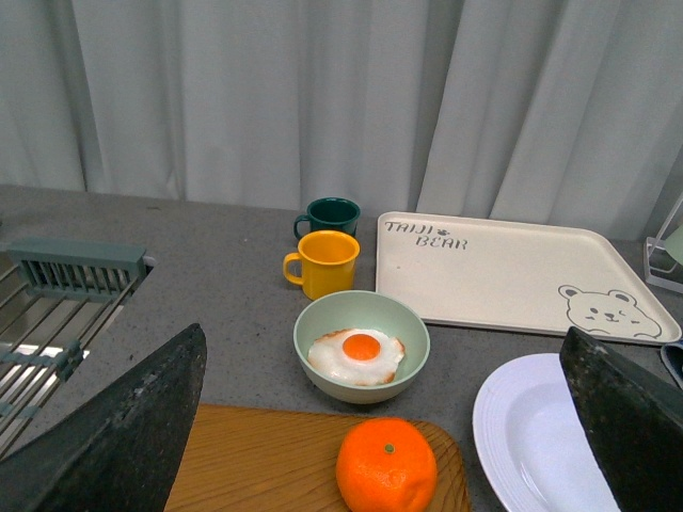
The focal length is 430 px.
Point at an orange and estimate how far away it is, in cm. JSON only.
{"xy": [386, 466], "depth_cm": 29.7}
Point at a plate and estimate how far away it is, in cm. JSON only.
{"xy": [534, 448], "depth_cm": 38.2}
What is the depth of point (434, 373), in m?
0.46
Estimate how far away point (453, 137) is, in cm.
64.8
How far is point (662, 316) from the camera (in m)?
0.56
